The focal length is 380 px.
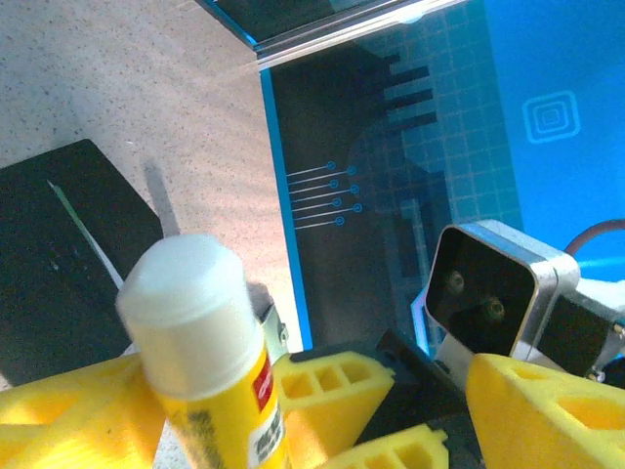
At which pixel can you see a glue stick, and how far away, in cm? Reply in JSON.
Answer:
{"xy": [210, 342], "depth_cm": 6.5}

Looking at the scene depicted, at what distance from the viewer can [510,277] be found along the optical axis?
12.4 centimetres

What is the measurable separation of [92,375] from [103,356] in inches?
11.23

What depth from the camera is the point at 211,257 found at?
67 millimetres

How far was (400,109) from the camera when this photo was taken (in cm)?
70.6

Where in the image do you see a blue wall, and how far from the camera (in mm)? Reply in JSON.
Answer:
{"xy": [410, 128], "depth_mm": 701}

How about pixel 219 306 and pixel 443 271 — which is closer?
pixel 219 306

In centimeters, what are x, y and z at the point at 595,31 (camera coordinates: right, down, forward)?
(44.5, -31.8, 59.2)

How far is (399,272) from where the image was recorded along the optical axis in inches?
28.06

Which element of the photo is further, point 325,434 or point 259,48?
point 259,48

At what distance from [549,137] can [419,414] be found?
63.3cm

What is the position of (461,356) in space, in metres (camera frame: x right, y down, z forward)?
(0.058, 0.047, 0.146)

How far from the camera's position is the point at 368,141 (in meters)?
0.730

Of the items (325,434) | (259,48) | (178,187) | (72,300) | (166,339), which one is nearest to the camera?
(166,339)

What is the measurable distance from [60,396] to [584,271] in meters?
0.725

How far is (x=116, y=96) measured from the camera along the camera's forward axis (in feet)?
1.252

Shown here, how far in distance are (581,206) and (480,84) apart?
0.262 m

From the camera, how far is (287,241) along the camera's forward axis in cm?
76.7

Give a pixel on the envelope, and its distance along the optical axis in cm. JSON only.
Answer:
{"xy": [60, 253], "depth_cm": 29.9}

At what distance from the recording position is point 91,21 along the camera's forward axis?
1.204ft
